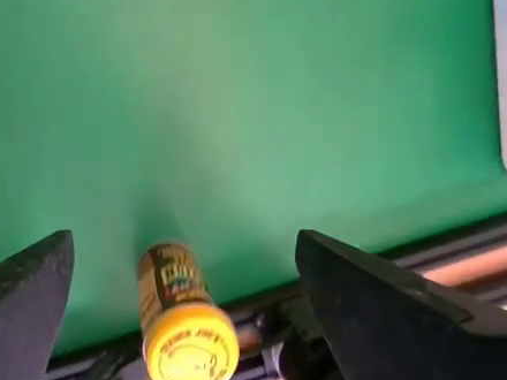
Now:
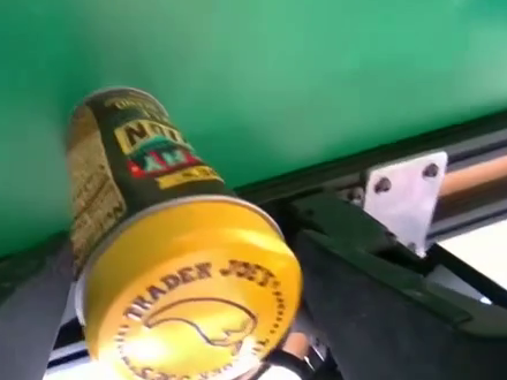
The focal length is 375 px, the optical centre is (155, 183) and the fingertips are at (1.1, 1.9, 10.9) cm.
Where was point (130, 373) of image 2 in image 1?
out of view
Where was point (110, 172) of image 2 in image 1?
[156, 293]
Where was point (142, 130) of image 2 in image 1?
[172, 270]
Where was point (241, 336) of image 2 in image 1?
[211, 366]
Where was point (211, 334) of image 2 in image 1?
[197, 363]
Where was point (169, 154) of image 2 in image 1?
[183, 284]
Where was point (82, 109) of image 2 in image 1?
[145, 255]
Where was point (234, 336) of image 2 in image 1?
[207, 365]
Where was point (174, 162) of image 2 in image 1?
[183, 288]
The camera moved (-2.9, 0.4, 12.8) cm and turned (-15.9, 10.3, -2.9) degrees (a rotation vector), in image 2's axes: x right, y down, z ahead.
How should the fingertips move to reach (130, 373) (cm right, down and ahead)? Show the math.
Same point in image 1: out of view, so can't triangulate
Depth ≈ 9.0 cm
Right of the camera = (x - centre x) · depth / focal length = (130 - 155) · 9.0 / 375 = -0.6 cm
Down from the camera = (y - centre y) · depth / focal length = (373 - 183) · 9.0 / 375 = 4.6 cm
From the fingertips = (right, down, depth) - fingertips = (-0.6, 4.6, 9.0) - (1.1, 1.9, 10.9) = (-1.7, 2.7, -1.9) cm
Is that point where the fingertips would close? no
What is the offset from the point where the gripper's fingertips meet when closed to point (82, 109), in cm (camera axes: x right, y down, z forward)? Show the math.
Same point in image 1: (145, 255)
Lens distortion: small
Without the rotation = (145, 255) rotated by (15.9, -10.3, 2.9) degrees = (76, 148)
Shift in y = 148 - 109 = 39 px
Pixels from centre = 148 - 183 = -35 px
Depth = (focal length · move down - pixels from centre · move ahead) / shift = (375 · 0.4 - (-35) · 12.8) / 39 = (150 - (-448)) / 39 = 598 / 39 = 15.3 cm
Right of the camera = (x - centre x) · depth / focal length = (82 - 155) · 15.3 / 375 = -3.0 cm
Down from the camera = (y - centre y) · depth / focal length = (109 - 183) · 15.3 / 375 = -3.0 cm
From the fingertips = (right, down, depth) - fingertips = (-3.0, -3.0, 15.3) - (1.1, 1.9, 10.9) = (-4.1, -4.9, 4.4) cm
Is that point where the fingertips would close? no
